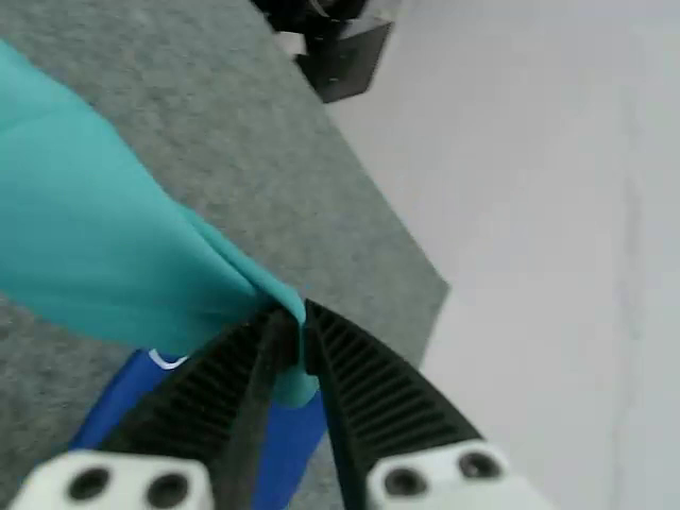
From where the camera stands, is the point at column 168, row 407 or the point at column 507, row 311 closer? The point at column 168, row 407
how far between the point at column 530, row 268 and the point at column 168, row 407
Give it in m. A rough figure will do. 0.64 m
how far away is the point at column 564, row 451 from the camera in this shot
Give it in m. A rough figure will do. 0.51 m
quick check: the point at column 291, row 150 or the point at column 530, row 268 closer to cam? The point at column 291, row 150
Estimate, in the real 3D scene, the distance from the point at column 564, row 451 to the point at column 474, row 345. Give it in m. A rough figure will do. 0.17 m
which is deeper the point at column 532, row 402 or the point at column 474, row 345 The point at column 474, row 345
Please determine how far apart the point at column 507, row 311 and the point at column 291, row 150 are. Give it in m. A rough figure will do. 0.36 m
